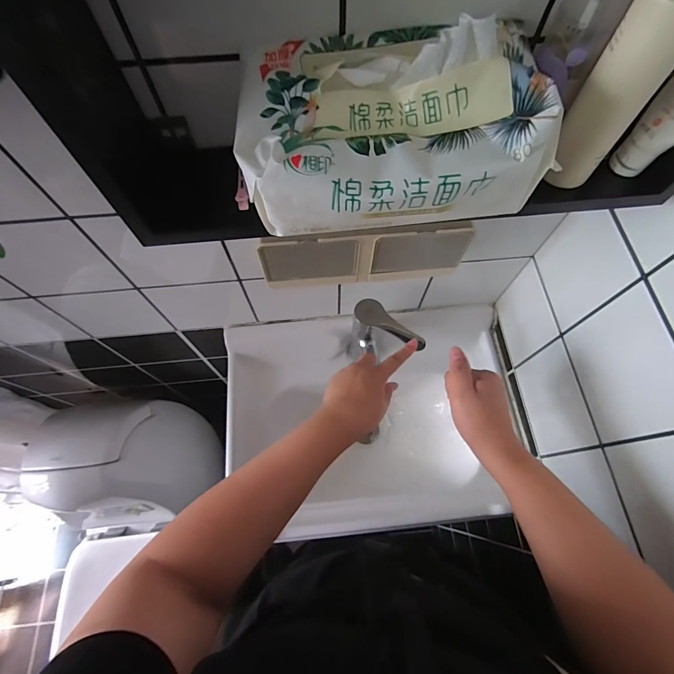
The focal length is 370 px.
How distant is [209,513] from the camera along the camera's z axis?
1.149 ft

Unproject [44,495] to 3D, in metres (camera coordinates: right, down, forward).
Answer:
(-0.581, 0.315, 0.727)

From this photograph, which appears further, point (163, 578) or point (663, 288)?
point (663, 288)

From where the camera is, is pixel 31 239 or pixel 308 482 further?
pixel 31 239

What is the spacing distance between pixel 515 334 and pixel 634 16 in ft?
1.54

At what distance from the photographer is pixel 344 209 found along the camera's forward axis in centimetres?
26.3

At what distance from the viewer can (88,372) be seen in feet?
3.18

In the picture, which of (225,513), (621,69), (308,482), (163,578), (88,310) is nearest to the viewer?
(621,69)

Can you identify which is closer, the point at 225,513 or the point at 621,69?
the point at 621,69

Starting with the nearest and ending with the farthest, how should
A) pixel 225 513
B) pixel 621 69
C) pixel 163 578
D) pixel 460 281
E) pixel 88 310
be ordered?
1. pixel 621 69
2. pixel 163 578
3. pixel 225 513
4. pixel 460 281
5. pixel 88 310

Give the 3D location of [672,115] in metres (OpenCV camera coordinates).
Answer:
(0.256, -0.169, 0.279)

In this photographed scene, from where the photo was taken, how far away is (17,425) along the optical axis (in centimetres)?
93.0

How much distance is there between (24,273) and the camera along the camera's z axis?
2.415ft

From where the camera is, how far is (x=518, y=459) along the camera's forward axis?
0.37m

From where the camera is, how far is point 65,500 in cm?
74.9

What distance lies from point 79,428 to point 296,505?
0.58 meters

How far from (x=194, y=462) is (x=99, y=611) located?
2.782ft

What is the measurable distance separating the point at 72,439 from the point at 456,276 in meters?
0.81

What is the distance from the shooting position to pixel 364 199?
25.4 centimetres

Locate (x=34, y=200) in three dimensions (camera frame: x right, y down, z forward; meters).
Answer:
(-0.300, -0.135, 0.363)

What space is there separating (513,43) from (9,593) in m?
2.08

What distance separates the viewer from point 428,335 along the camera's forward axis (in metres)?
0.77

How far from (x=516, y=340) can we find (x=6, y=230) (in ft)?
3.04
